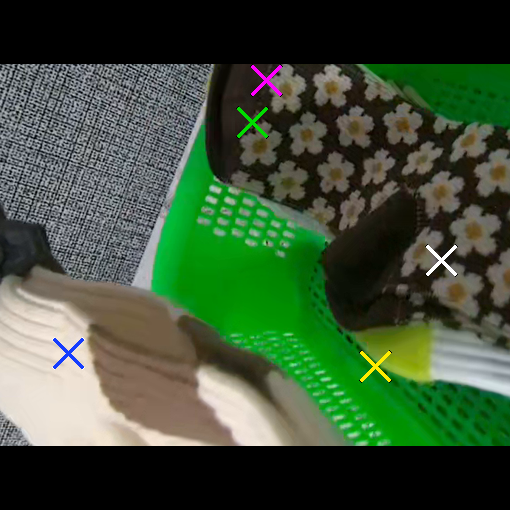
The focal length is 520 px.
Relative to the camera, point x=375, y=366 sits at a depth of 30.9 centimeters.
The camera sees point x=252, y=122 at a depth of 26.5 centimeters.
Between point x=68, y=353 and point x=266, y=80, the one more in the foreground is point x=68, y=353.
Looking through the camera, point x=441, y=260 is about 19.7 centimeters away.
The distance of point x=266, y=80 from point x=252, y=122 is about 2.1 centimeters.
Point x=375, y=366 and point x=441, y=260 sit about 12.8 centimeters from each other.
